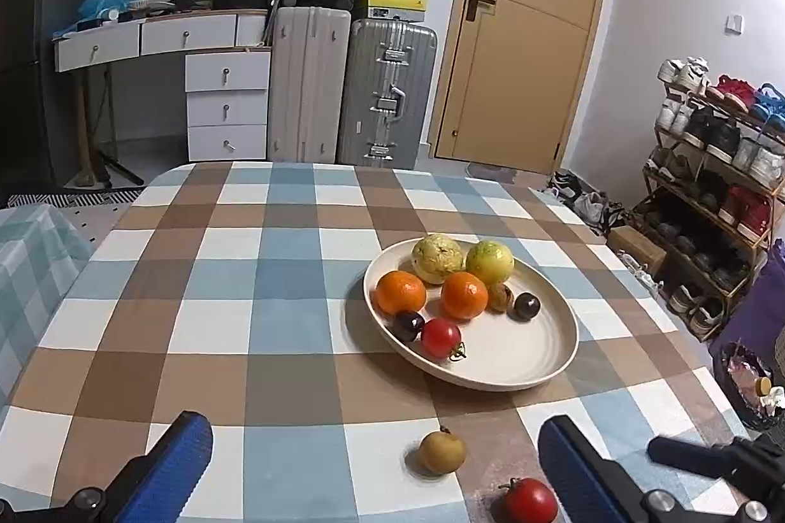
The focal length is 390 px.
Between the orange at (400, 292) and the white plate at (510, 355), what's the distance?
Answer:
12 centimeters
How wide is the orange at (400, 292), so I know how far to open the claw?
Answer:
5 centimeters
